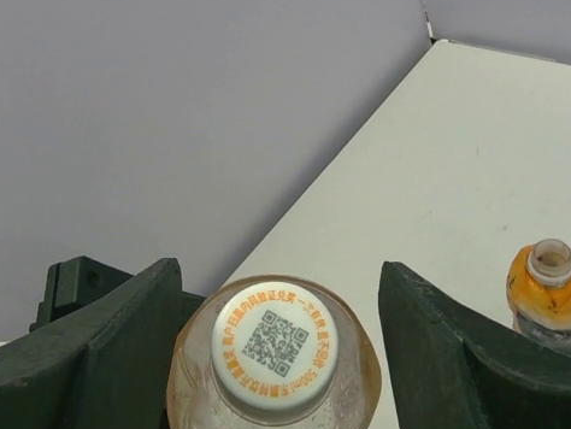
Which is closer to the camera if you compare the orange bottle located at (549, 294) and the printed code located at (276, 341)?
The printed code.
